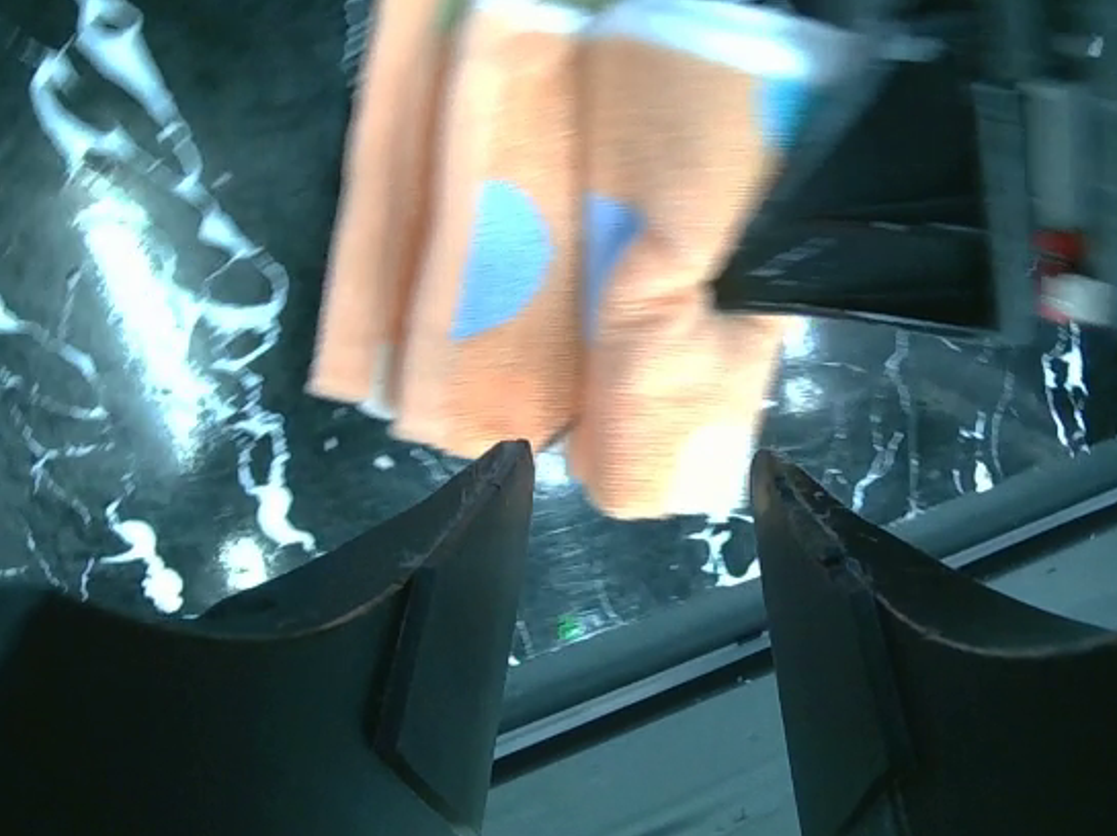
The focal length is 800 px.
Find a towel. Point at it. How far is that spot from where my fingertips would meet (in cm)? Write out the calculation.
Where the fingertips would meet: pixel (640, 472), depth ≈ 14.9 cm
Towel: pixel (576, 123), depth ≈ 19.9 cm
Ahead = object depth - fingertip depth = 19.9 - 14.9 = 5.0 cm
Right of the fingertips ≈ -1.6 cm
Down from the fingertips ≈ -8.0 cm
Distance = √(ahead² + right² + down²) = √(5.0² + (-1.6)² + (-8.0)²) = 9.6 cm
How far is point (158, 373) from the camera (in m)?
0.20
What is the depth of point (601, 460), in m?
0.20
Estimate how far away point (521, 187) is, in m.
0.20
